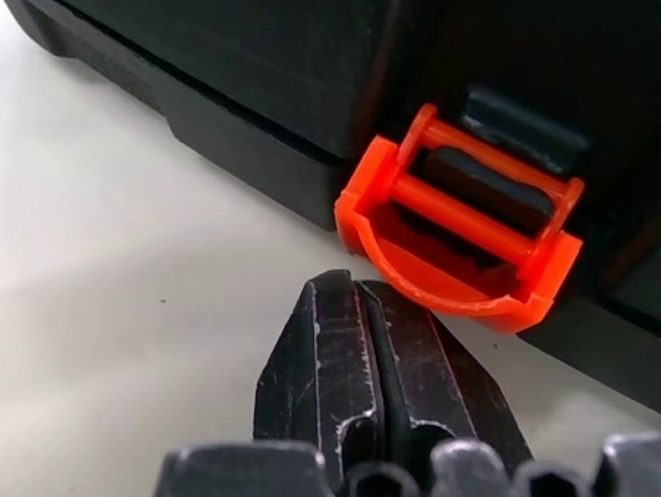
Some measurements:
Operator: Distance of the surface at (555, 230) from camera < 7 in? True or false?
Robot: true
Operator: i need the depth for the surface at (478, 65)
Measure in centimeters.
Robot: Roughly 7 cm from the viewpoint.
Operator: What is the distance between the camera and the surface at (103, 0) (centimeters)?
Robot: Approximately 9 cm.
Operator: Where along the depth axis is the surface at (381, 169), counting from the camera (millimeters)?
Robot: The camera is 73 mm from the surface at (381, 169).
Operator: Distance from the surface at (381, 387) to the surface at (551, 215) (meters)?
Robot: I'd say 0.03 m.
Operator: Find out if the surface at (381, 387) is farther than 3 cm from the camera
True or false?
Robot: true
